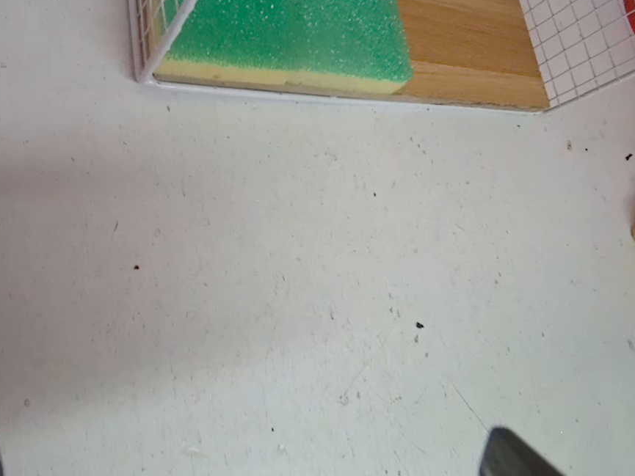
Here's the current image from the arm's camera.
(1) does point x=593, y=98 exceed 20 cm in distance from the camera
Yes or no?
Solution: Yes.
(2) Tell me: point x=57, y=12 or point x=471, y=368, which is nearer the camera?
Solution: Point x=57, y=12.
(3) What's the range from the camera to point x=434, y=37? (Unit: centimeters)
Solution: 31.5 cm.
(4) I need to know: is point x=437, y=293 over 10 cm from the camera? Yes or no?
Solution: Yes.
